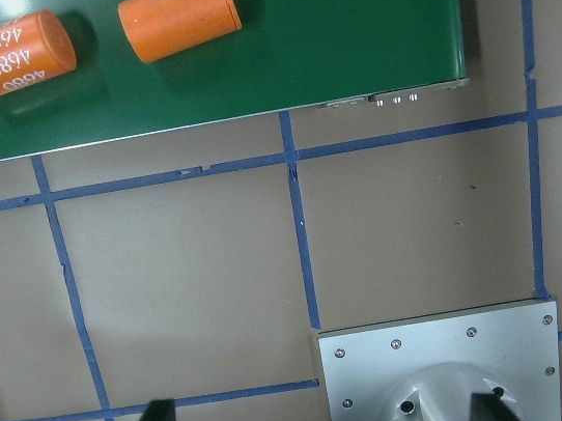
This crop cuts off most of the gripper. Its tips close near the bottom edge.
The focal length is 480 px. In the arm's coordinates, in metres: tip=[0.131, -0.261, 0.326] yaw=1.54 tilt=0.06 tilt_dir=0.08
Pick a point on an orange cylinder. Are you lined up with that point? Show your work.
Orange cylinder: at (27, 51)
Spot straight below the gripper: (294, 235)
Gap right in the picture ~ -0.197 m
Gap up in the picture ~ 0.161 m
Picture right, in the arm's axes = (cos(yaw), sin(yaw)) = (cos(1.54), sin(1.54)) = (0.031, 1.000)
Picture up, in the arm's axes = (-sin(yaw), cos(yaw)) = (-1.000, 0.031)
Move = gap right * picture right + gap up * picture up = -0.197 * (0.031, 1.000) + 0.161 * (-1.000, 0.031) = (-0.167, -0.192) m
Target = tip + move = (0.131, -0.261) + (-0.167, -0.192) = (-0.036, -0.453) m
Distance to move = sqrt((-0.167)**2 + (-0.192)**2) = 0.254 m
Lined up (within 0.02 m)? 0.254 >= 0.02, so no
